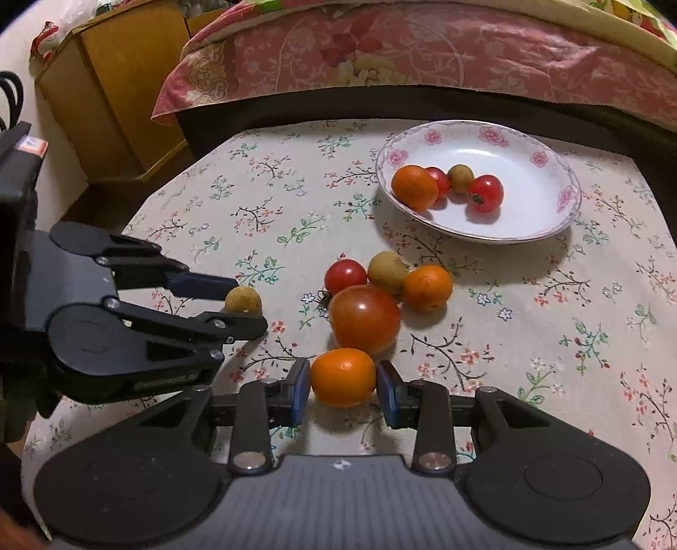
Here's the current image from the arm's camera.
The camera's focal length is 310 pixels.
### In terms of depth, which comes first from the camera: the spot at (475, 323) or the spot at (478, 415)? Reply in plain English.
The spot at (478, 415), it seems.

### State how much farther from the camera the spot at (571, 146) is than the spot at (610, 363). Reply in plain English.
The spot at (571, 146) sits 4.8 inches further back.

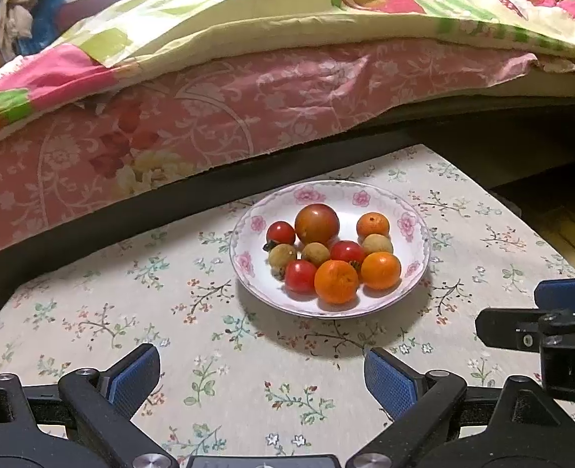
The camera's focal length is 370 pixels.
### In terms of depth, which comes first from the camera: the spot at (235, 466) or the spot at (3, 117)? Reply in plain English.
The spot at (235, 466), it seems.

### State how much farther from the camera the spot at (265, 115) is than the spot at (375, 374). Reply in plain English.
The spot at (265, 115) sits 10.5 inches further back.

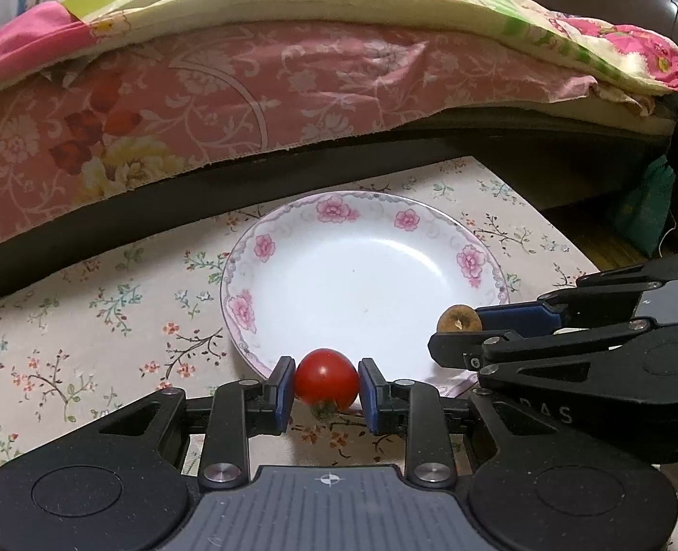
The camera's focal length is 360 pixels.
### In terms of depth, which comes first from the camera: the spot at (269, 58) or the spot at (324, 515)? Reply in plain English.
The spot at (324, 515), it seems.

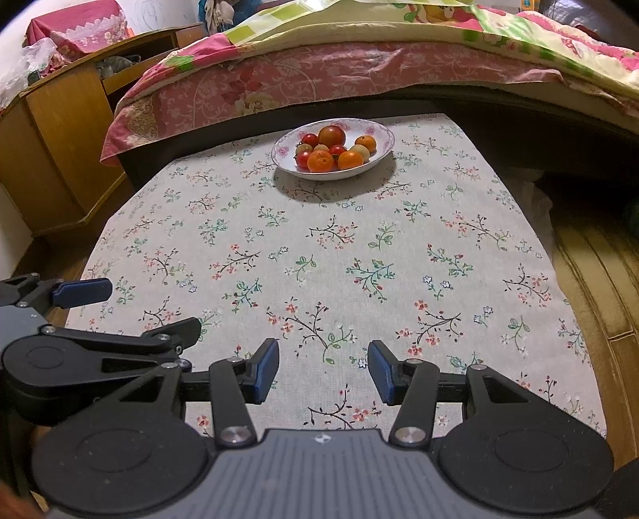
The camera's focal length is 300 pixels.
### In terms of depth, which comes first from the camera: the spot at (107, 124) or the spot at (118, 384)? Reply in plain English.
The spot at (118, 384), it seems.

